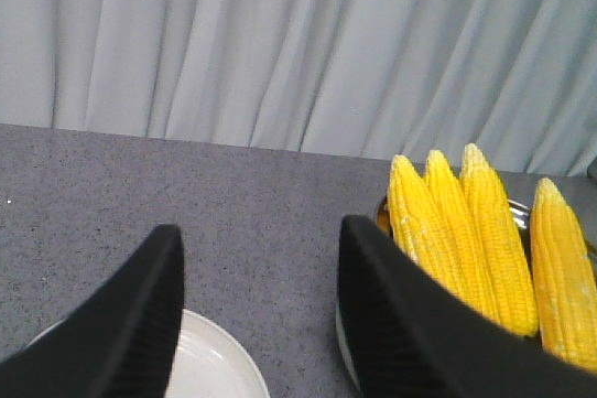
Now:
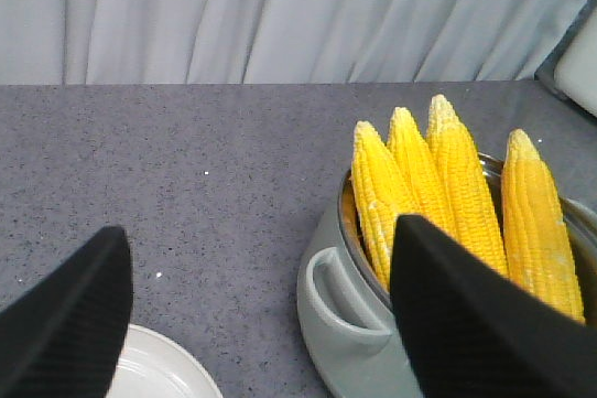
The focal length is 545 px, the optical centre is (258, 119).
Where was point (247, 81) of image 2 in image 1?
[304, 149]
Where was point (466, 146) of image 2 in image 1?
[494, 186]
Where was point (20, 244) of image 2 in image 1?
[101, 247]
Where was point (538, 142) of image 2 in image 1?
[588, 230]
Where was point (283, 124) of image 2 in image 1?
[334, 186]
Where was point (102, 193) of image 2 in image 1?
[171, 219]
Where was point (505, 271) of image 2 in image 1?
[531, 303]
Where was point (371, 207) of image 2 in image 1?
[403, 221]
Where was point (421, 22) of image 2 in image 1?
[468, 109]
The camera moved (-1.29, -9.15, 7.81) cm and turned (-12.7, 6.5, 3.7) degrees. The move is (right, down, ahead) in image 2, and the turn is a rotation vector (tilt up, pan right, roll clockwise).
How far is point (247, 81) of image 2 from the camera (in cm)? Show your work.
Same point in image 1: (304, 149)
Lens distortion: small
With the camera's turn undone = (304, 149) rotated by (12.7, -6.5, -3.7) degrees = (240, 26)
Parallax in y = 26 - 81 = -55 px
Pixels from centre = 26 - 119 = -93 px
Depth = (focal length * move down - pixels from centre * move ahead) / parallax = (545 * (-9.15) - (-93) * 7.81) / (-55) = (-4986.75 - (-726.33)) / (-55) = -4260.42 / (-55) = 77.5 cm
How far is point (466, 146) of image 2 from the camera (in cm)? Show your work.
Same point in image 1: (494, 186)
Lens distortion: small
With the camera's turn undone = (494, 186) rotated by (12.7, -6.5, -3.7) degrees = (423, 52)
Parallax in y = 52 - 146 = -94 px
Pixels from centre = 52 - 119 = -67 px
Depth = (focal length * move down - pixels from centre * move ahead) / parallax = (545 * (-9.15) - (-67) * 7.81) / (-94) = (-4986.75 - (-523.27)) / (-94) = -4463.48 / (-94) = 47.5 cm
